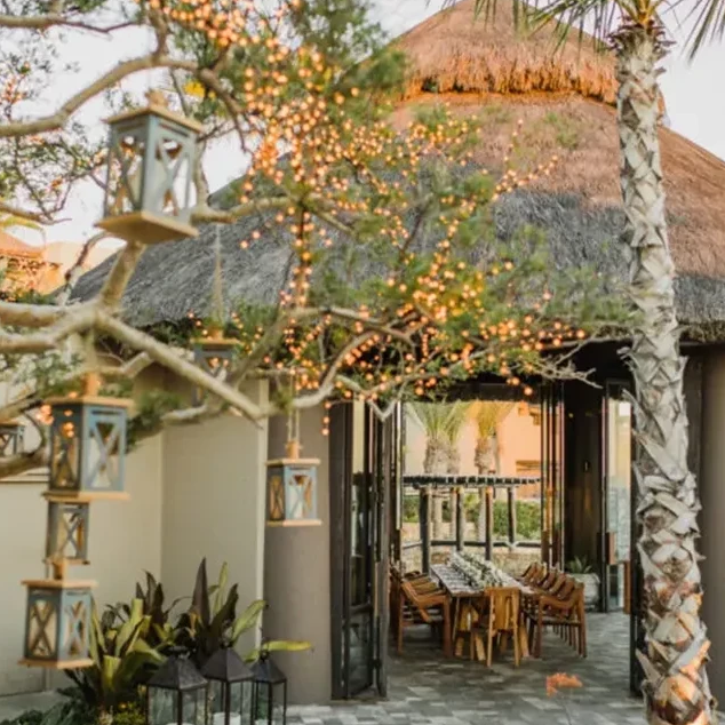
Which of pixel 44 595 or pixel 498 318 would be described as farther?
pixel 498 318

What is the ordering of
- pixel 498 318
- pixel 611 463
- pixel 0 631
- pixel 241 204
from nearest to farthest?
pixel 241 204 → pixel 498 318 → pixel 0 631 → pixel 611 463

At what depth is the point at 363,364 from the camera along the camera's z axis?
8.00 meters

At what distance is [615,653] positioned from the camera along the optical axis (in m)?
10.9

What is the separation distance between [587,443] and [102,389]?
10040 mm

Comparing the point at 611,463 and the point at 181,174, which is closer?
the point at 181,174

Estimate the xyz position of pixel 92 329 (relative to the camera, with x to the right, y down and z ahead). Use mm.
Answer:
(-996, -120, 4250)

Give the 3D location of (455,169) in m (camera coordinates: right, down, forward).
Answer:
(0.75, -1.54, 9.24)

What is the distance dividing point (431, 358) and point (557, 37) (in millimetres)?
4428

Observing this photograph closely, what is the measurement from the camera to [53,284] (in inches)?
817

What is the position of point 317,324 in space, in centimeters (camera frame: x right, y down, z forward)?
(-26, -22, 672)

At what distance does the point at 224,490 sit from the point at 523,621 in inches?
131

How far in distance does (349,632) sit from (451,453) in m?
13.7

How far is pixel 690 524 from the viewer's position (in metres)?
6.09

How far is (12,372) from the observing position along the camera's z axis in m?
5.87

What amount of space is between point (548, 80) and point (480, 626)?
197 inches

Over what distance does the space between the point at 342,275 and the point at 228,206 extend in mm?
1195

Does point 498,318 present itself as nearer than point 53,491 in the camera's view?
No

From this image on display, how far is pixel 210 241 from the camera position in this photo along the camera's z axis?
972 cm

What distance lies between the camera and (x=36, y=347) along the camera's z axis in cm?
389

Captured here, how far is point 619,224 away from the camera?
8.80m

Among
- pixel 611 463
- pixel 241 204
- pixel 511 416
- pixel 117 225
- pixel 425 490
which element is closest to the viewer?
pixel 117 225

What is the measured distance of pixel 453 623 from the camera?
36.1 ft
